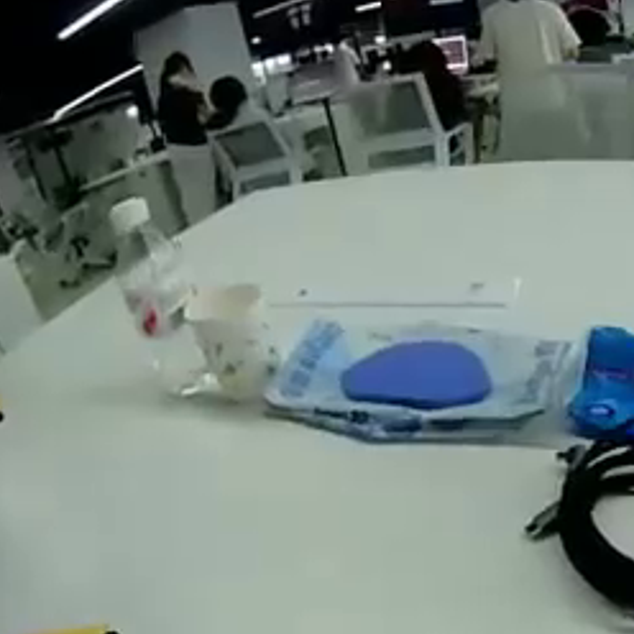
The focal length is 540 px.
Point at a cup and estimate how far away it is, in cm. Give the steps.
Location: (241, 343)
Edges: (204, 351), (270, 332)
Span in pixels = sqrt((270 - 204)^2 + (351 - 332)^2) = 69 px
Real span ≈ 5.4 cm
Distance = focal length * real span / span in pixels = 540 * 5.4 / 69 = 42.3 cm
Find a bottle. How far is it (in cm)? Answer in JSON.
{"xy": [154, 285], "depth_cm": 40.7}
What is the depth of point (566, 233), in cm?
59.6
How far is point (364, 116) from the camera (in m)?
2.558
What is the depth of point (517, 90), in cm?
142.1
